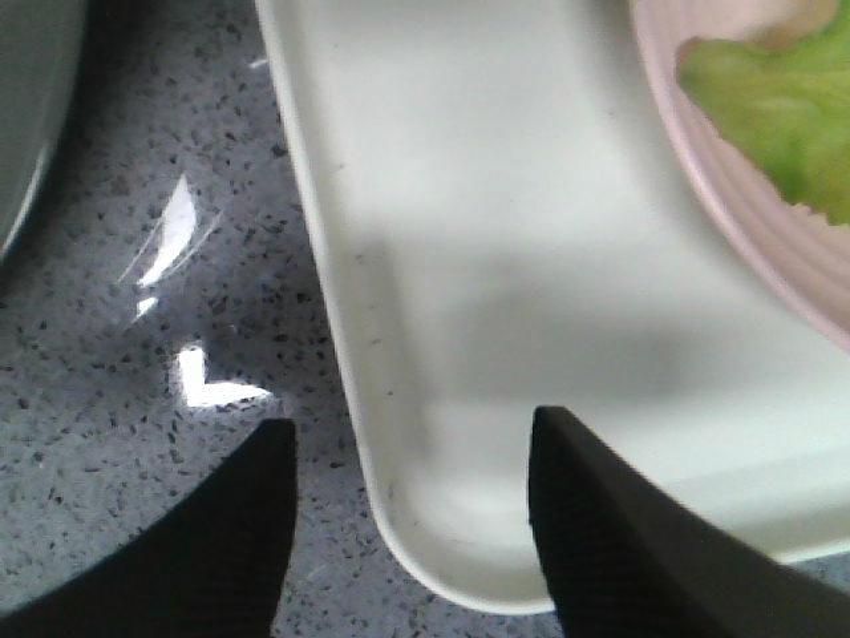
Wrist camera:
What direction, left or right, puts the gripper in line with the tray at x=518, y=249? Should be right.
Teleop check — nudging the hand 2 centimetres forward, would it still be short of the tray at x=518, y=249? Yes
